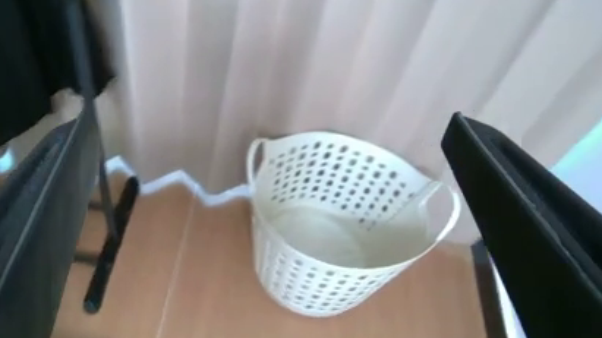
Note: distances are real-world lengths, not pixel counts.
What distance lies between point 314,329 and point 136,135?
25.80 inches

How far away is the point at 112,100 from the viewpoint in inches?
45.39

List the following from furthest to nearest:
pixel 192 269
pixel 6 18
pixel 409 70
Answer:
pixel 192 269 > pixel 409 70 > pixel 6 18

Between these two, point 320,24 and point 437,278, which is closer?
point 320,24

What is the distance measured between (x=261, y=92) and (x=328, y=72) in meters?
0.17

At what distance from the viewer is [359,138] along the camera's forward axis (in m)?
1.19

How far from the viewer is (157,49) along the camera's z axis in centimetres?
97.8

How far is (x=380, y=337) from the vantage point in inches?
47.91

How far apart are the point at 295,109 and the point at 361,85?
6.21 inches

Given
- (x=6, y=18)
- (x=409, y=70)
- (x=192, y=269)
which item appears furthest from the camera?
(x=192, y=269)

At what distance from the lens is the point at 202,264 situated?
1.22 metres

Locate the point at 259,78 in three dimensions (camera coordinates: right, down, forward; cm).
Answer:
(-9.2, -20.1, 103.2)

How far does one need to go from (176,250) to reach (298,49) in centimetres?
62.4

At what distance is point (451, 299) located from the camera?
133.1cm

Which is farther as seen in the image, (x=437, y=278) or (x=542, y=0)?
(x=437, y=278)

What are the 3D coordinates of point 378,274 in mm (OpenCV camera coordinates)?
(157, 218, 1019)

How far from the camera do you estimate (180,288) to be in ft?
3.83

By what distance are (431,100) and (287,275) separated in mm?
499

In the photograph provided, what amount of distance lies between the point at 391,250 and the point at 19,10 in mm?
987

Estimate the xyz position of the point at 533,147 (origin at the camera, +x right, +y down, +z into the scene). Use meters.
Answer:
(0.518, -0.051, 1.135)

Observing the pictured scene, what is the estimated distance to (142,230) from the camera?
1.24m

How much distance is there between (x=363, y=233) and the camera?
1.33 metres
